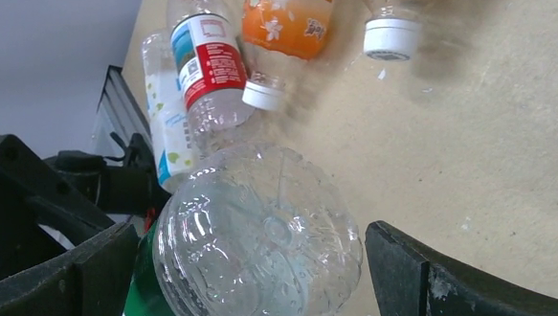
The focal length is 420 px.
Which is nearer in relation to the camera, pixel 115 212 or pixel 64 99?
pixel 115 212

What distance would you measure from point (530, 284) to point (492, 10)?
14.6cm

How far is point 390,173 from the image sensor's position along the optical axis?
0.274m

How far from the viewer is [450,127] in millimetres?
247

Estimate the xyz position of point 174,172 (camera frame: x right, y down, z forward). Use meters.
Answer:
(-0.100, 0.014, 0.389)

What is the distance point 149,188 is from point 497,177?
0.405 meters

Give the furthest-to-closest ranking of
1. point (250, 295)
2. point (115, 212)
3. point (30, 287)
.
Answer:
point (115, 212)
point (250, 295)
point (30, 287)

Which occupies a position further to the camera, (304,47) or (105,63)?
(105,63)

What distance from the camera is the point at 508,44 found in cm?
22.7

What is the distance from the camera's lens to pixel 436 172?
0.250 metres

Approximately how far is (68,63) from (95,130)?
13.7cm

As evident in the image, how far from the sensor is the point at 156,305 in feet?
0.420

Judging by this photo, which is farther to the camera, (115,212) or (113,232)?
(115,212)

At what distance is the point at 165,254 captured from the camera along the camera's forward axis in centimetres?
12.3

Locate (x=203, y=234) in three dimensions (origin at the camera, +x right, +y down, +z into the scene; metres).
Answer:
(-0.023, 0.023, 0.125)

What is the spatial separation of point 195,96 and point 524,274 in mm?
268

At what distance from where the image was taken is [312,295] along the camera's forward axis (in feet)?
0.419

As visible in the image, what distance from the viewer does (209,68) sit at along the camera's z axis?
1.182ft

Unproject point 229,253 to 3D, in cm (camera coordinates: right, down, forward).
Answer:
(-1.5, 2.9, 12.4)

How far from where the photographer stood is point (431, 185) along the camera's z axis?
0.826ft

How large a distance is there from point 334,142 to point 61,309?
0.811ft

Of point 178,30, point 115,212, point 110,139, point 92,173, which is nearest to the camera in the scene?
point 178,30
